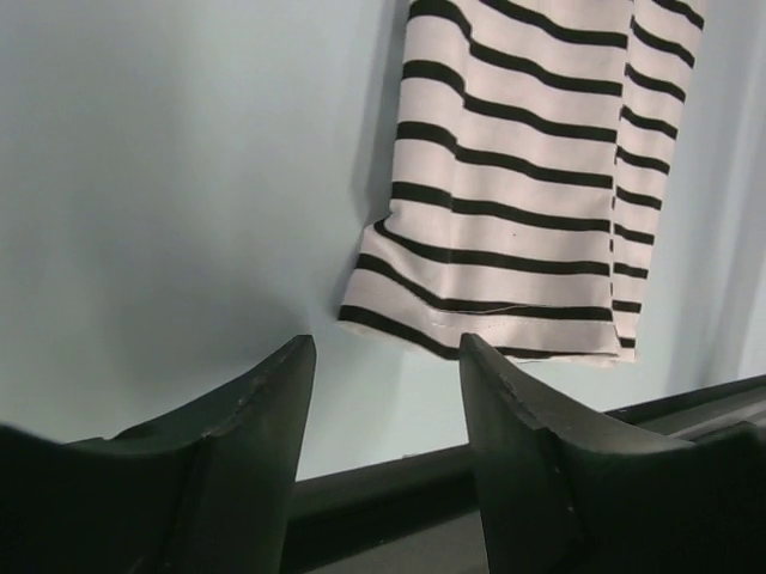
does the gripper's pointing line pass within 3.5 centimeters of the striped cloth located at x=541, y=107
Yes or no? No.
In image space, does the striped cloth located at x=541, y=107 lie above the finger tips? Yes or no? Yes.
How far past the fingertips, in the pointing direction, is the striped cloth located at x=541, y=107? Roughly 9.2 centimeters.
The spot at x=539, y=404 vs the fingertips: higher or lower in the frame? Lower.
